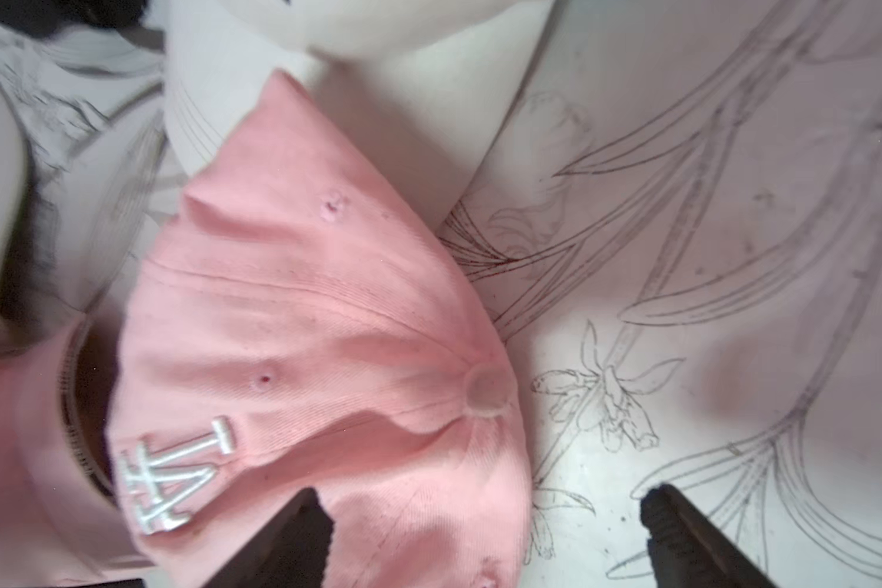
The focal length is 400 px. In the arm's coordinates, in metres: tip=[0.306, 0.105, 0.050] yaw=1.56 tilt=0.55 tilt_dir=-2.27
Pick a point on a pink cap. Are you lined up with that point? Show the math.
Pink cap: pixel (315, 364)
Spot straight below the gripper: (528, 451)
Error right in the picture ≈ -0.059 m
Error up in the picture ≈ 0.025 m
Picture right, in the arm's axes = (cos(yaw), sin(yaw)) = (cos(1.56), sin(1.56)) = (0.011, 1.000)
Picture up, in the arm's axes = (-sin(yaw), cos(yaw)) = (-1.000, 0.011)
Move = error right × picture right + error up × picture up = -0.059 × (0.011, 1.000) + 0.025 × (-1.000, 0.011) = (-0.026, -0.059) m
Goal = tip + move = (0.306, 0.105) + (-0.026, -0.059) = (0.280, 0.046) m
Length of the move = √((-0.026)² + (-0.059)²) = 0.064 m
Lined up (within 0.02 m)? 0.064 ≥ 0.02, so no
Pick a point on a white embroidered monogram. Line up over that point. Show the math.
White embroidered monogram: pixel (158, 472)
Spot straight below the gripper: (528, 451)
Error right in the picture ≈ -0.120 m
Error up in the picture ≈ -0.015 m
Picture right, in the arm's axes = (cos(yaw), sin(yaw)) = (cos(1.56), sin(1.56)) = (0.011, 1.000)
Picture up, in the arm's axes = (-sin(yaw), cos(yaw)) = (-1.000, 0.011)
Move = error right × picture right + error up × picture up = -0.120 × (0.011, 1.000) + (-0.015) × (-1.000, 0.011) = (0.014, -0.120) m
Goal = tip + move = (0.306, 0.105) + (0.014, -0.120) = (0.320, -0.015) m
Length of the move = √(0.014² + (-0.120)²) = 0.121 m
Lined up before the move (within 0.02 m)? 0.121 ≥ 0.02, so no
